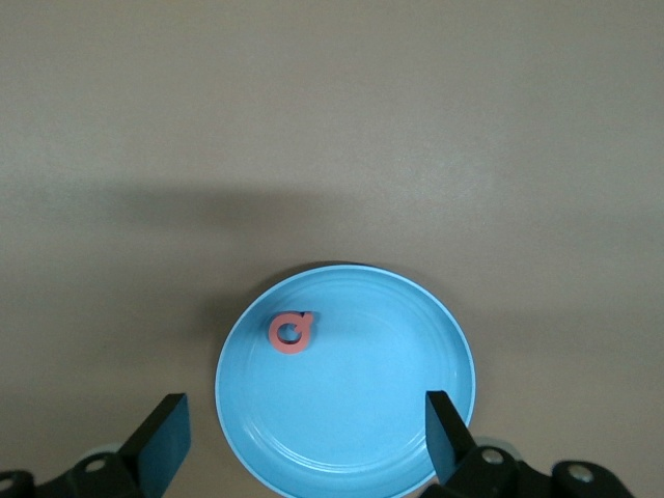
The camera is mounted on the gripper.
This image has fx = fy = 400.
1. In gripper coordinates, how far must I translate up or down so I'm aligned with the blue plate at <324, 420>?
You'd move 0.096 m down.
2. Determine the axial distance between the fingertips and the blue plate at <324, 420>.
0.151 m or so.
